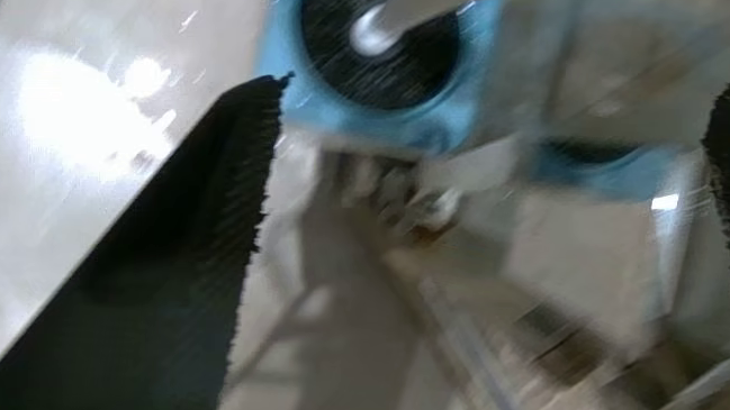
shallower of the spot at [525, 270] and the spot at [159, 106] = spot at [525, 270]
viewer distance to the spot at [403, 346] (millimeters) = 536
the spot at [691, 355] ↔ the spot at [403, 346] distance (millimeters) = 357
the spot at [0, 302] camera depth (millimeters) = 480
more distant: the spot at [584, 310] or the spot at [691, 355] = spot at [584, 310]
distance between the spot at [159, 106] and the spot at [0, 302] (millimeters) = 156
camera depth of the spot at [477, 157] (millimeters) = 333
